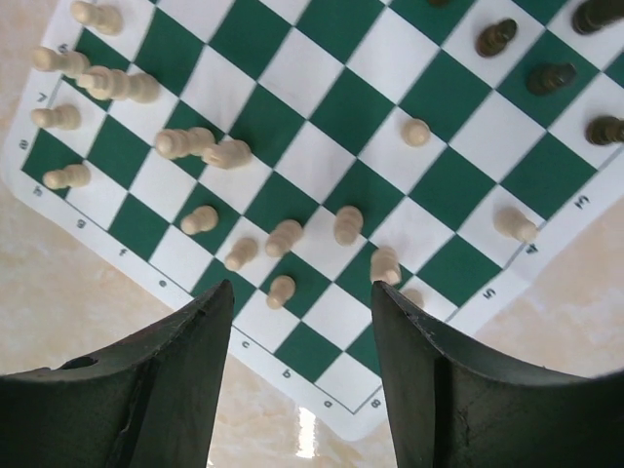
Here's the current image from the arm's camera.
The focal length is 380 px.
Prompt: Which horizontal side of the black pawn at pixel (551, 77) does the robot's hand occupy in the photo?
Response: Left

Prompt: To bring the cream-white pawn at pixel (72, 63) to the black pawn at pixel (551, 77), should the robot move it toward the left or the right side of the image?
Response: Right

